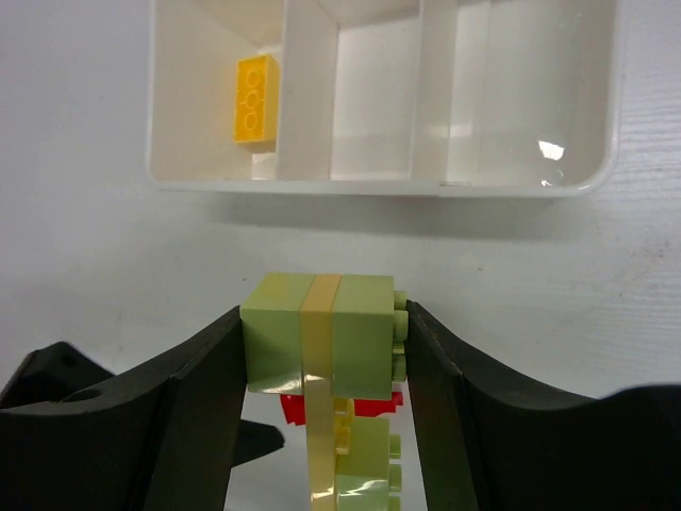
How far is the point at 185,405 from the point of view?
8.5 centimetres

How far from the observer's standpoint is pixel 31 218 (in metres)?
0.53

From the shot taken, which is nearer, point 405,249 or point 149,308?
point 405,249

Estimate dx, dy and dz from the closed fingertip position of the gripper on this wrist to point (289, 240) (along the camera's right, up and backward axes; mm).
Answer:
(-37, 34, -187)

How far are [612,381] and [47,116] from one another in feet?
2.06

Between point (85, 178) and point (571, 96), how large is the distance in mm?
482

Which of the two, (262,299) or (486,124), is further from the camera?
(486,124)

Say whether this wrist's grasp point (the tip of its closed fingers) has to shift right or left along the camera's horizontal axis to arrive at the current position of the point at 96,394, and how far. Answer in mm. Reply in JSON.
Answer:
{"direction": "left", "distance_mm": 39}

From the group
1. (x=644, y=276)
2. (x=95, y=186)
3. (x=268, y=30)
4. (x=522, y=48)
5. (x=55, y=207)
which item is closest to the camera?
(x=644, y=276)

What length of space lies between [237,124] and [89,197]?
250mm

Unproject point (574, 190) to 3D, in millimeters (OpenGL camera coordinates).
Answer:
(88, 26, -159)

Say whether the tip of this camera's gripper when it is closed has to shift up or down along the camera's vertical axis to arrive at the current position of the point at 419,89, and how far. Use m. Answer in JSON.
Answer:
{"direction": "up", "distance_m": 0.104}

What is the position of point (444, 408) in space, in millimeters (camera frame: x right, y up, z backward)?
(21, -31, -87)

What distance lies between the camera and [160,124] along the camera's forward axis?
0.28 m

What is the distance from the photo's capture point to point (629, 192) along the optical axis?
22.6 centimetres

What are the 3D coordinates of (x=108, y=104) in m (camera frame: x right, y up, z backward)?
(-0.252, 0.165, -0.447)

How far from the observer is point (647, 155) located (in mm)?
222

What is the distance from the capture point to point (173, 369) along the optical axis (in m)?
0.09

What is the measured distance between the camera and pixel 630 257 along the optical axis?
0.23 m

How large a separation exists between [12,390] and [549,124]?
0.980ft

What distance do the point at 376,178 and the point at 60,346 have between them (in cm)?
20.8

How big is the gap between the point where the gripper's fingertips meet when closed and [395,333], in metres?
0.03

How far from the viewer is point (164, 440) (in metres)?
0.07

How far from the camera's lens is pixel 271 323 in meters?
0.13

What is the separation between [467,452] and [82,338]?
52.6cm

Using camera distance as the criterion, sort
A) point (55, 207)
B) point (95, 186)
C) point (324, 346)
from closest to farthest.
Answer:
point (324, 346)
point (95, 186)
point (55, 207)

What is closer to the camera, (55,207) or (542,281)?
(542,281)
